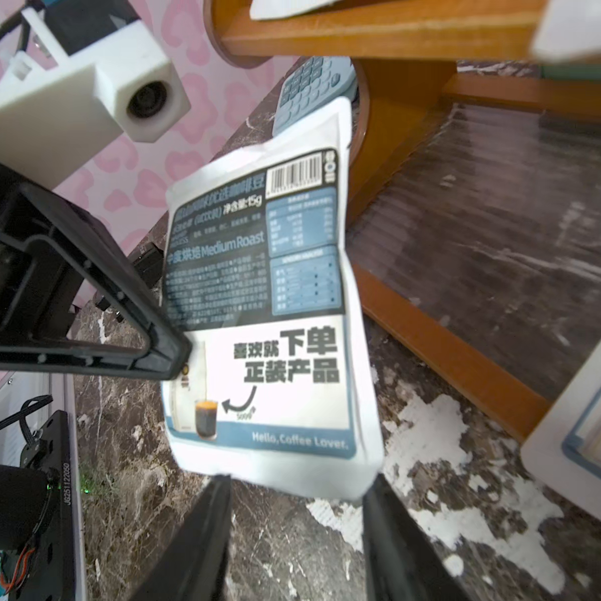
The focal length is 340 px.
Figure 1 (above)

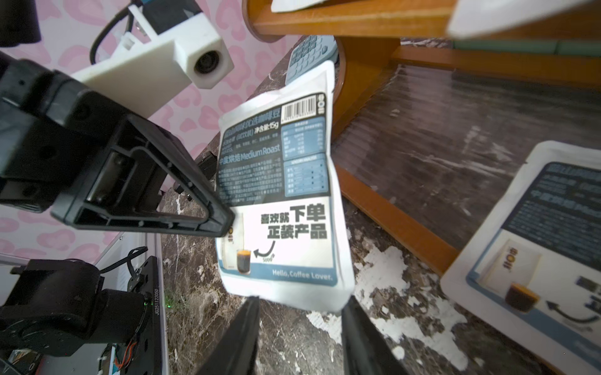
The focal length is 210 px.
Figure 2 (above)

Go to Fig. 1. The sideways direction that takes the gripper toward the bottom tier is right.
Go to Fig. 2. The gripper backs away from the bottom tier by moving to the left.
